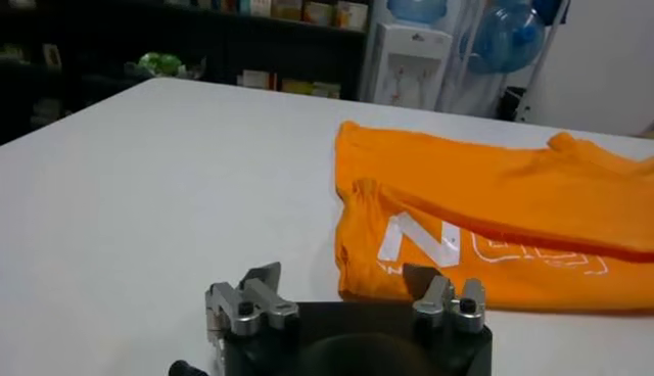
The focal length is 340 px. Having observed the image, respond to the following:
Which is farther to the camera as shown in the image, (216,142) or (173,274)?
(216,142)

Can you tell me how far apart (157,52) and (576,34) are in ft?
7.224

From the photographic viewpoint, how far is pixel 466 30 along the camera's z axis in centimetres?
159.0

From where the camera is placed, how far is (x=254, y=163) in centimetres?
35.8

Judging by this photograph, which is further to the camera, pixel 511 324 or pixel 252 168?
pixel 252 168

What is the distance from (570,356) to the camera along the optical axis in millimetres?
196

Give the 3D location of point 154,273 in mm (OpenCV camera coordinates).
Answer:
(-109, 50, 211)

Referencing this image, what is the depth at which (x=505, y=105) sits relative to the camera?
1.792 meters

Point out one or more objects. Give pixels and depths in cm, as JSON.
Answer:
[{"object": "T-shirt", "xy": [491, 216], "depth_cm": 31.9}]

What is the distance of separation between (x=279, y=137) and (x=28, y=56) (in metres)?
2.132

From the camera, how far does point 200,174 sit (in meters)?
0.325

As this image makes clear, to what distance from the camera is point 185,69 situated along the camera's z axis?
1.621 metres

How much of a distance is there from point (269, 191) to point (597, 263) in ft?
0.922

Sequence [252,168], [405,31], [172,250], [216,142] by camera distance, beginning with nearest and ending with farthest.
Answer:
[172,250] < [252,168] < [216,142] < [405,31]

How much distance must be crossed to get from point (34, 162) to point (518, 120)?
1799 mm

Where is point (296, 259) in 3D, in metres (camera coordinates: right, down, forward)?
(-0.022, 0.046, 0.239)

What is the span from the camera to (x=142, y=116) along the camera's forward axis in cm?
43.1

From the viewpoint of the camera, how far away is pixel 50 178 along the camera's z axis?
28.8 cm
